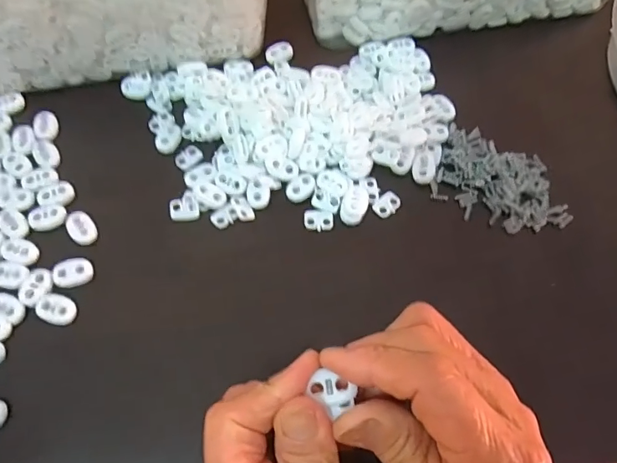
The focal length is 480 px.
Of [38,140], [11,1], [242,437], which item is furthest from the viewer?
[38,140]

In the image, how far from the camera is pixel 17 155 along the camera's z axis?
325 mm

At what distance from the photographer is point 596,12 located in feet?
1.33

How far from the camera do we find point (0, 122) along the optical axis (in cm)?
33.8

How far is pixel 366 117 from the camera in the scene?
1.077 ft

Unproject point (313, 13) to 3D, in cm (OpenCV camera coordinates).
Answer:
(0.4, -17.7, 38.6)

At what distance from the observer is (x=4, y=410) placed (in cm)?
25.3

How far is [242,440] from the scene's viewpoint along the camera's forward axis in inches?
6.95

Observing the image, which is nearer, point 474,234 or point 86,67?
point 474,234

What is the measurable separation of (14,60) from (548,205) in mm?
377

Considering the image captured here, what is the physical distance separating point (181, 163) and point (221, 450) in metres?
0.21

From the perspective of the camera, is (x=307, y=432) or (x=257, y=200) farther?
(x=257, y=200)

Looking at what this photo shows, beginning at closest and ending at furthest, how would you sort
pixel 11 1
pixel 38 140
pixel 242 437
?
pixel 242 437 < pixel 11 1 < pixel 38 140

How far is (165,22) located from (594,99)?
0.32 metres

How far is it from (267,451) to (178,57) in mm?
286

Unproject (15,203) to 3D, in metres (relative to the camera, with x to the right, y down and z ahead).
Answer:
(-0.189, -0.018, 0.306)

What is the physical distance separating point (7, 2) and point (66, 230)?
141 millimetres

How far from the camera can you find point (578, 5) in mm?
399

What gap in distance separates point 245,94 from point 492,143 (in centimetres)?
17.8

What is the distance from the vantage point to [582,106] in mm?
363

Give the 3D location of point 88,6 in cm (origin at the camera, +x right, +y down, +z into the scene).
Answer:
(-13.9, -14.3, 30.1)

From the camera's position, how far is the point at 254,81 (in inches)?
13.96

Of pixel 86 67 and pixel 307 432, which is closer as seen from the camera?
pixel 307 432
